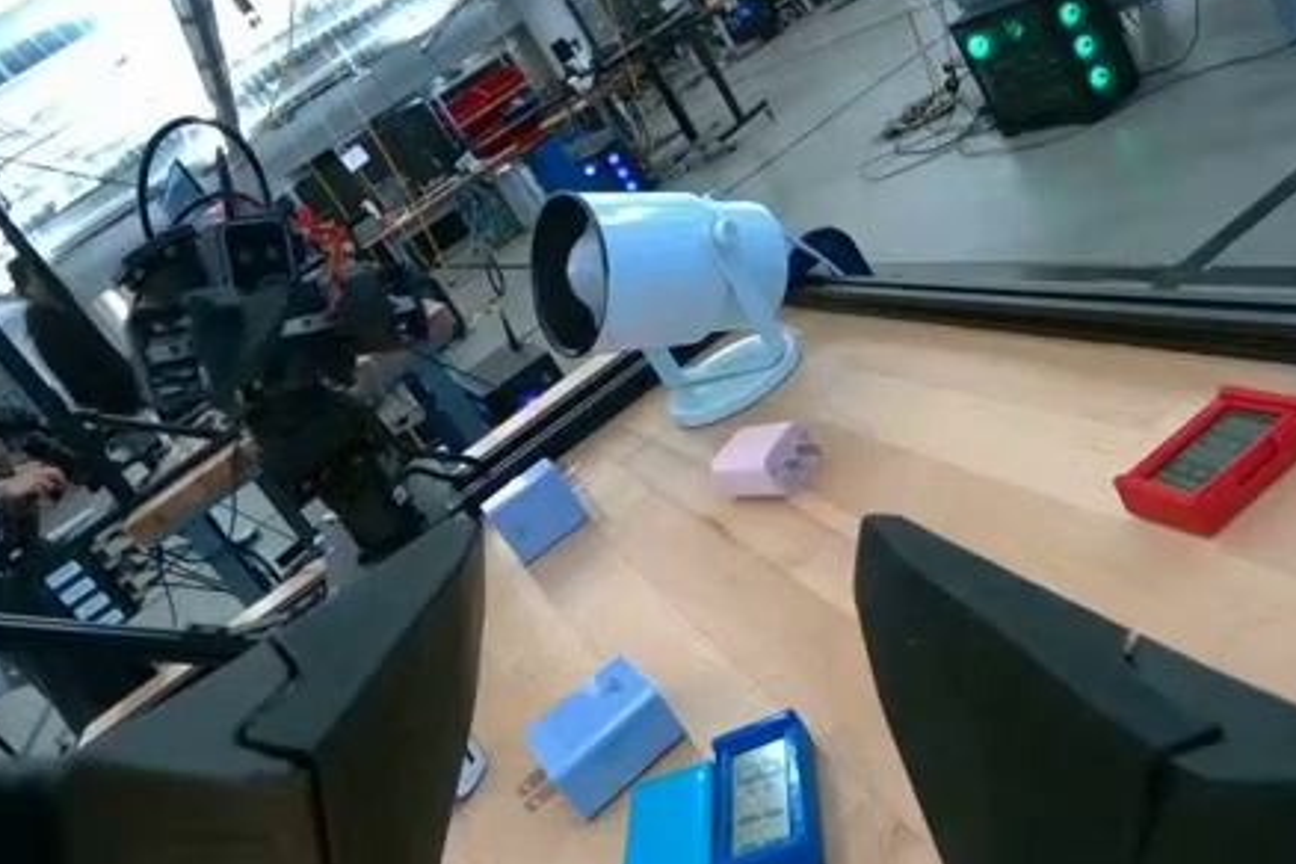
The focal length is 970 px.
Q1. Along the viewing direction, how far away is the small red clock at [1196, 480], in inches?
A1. I'd say 13.2 inches.

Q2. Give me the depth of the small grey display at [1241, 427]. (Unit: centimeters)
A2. The camera is 34.4 centimeters from the small grey display at [1241, 427].

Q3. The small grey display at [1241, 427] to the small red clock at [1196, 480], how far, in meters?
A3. 0.029 meters or so.

